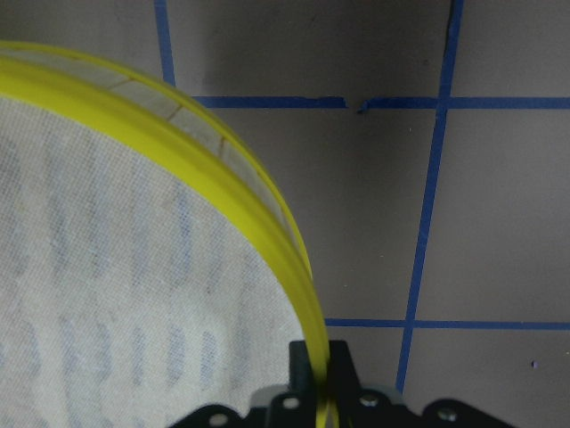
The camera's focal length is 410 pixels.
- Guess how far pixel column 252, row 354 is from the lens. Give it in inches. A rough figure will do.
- 7 inches
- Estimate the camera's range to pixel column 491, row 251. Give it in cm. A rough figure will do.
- 41 centimetres
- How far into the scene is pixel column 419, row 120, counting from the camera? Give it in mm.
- 363 millimetres
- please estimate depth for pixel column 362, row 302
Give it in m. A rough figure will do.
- 0.44 metres
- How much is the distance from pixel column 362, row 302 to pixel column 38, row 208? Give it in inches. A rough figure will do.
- 14 inches
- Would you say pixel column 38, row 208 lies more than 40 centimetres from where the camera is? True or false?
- False
